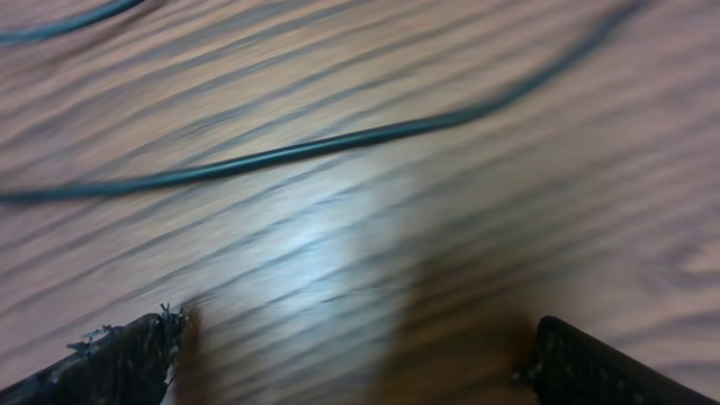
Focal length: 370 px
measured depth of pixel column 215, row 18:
115 mm
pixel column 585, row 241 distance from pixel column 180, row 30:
135 mm
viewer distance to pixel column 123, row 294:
105 mm
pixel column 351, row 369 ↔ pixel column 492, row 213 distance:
56 mm
